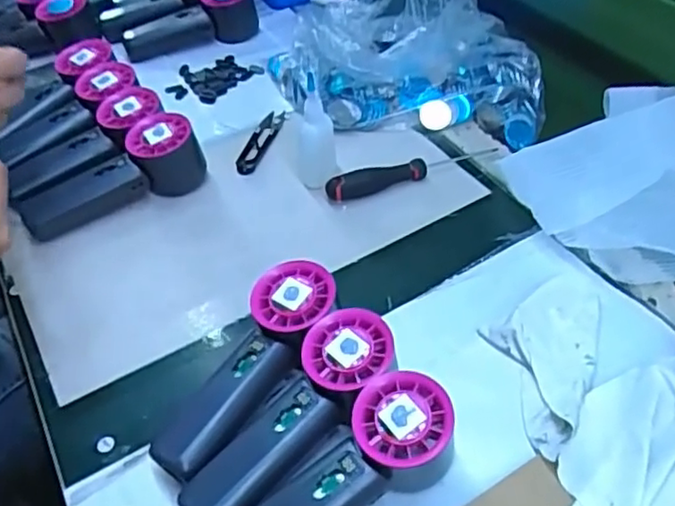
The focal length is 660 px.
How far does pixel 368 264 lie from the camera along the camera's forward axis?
529mm

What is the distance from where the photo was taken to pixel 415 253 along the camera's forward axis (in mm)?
535

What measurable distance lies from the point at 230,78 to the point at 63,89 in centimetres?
16.8

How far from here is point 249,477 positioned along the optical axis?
375mm

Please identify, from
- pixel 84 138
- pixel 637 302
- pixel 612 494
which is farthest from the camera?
pixel 84 138

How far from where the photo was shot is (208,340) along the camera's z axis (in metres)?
0.485

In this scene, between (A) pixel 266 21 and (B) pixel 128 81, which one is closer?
(B) pixel 128 81

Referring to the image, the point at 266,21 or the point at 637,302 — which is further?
the point at 266,21

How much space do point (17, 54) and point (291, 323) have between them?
281 millimetres

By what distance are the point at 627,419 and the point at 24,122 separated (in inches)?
23.11

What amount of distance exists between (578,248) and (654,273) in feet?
0.203

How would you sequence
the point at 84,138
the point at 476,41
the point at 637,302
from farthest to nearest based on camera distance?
the point at 476,41, the point at 84,138, the point at 637,302

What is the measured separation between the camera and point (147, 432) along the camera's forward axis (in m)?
0.436

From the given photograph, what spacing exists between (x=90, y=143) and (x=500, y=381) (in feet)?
1.373

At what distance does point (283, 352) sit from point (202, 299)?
12.2 cm

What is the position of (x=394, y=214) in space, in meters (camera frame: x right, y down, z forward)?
(0.049, -0.033, 0.564)

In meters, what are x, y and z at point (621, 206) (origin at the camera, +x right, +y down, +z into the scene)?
(0.223, -0.036, 0.504)

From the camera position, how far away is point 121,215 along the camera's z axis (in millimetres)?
585

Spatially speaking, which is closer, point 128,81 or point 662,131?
point 662,131

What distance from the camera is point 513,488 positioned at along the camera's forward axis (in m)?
0.382

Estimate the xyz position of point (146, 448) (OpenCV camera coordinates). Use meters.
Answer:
(-0.122, 0.125, 0.427)

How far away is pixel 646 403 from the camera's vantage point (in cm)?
41.0

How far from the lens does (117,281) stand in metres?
0.539
